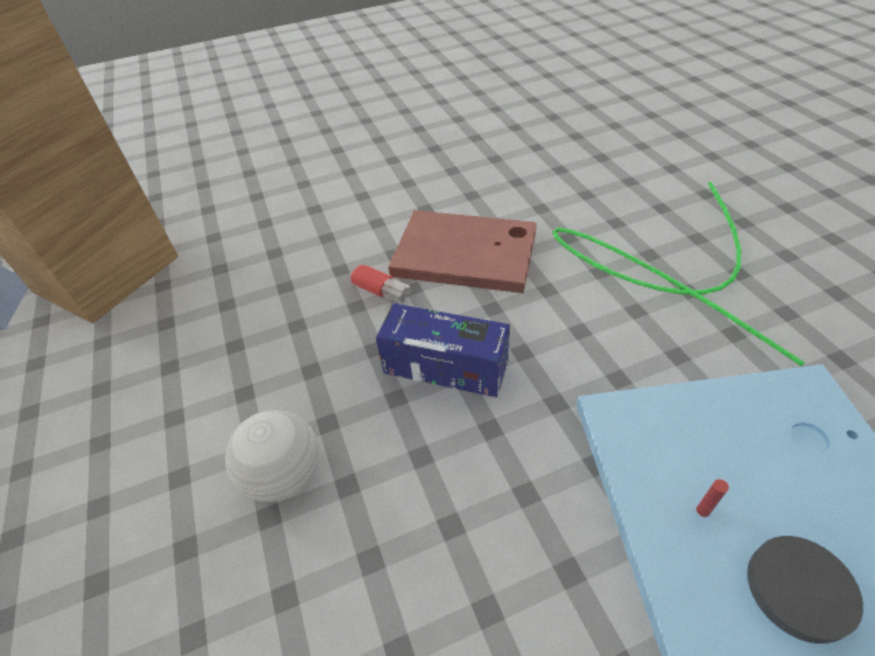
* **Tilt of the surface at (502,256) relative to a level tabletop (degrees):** 0
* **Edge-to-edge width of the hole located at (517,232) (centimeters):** 1.3
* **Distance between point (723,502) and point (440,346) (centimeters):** 15.0
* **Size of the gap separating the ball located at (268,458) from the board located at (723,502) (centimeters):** 13.5
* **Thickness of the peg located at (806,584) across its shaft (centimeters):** 3.9
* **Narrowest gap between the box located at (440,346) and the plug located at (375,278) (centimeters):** 2.8
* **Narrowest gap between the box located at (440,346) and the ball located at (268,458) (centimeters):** 5.6
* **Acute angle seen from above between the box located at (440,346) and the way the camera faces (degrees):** 69
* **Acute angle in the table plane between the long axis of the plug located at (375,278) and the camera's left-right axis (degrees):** 34
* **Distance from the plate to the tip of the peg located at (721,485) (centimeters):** 2.5
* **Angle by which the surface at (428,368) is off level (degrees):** 90
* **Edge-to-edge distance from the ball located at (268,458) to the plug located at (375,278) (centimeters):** 10.7
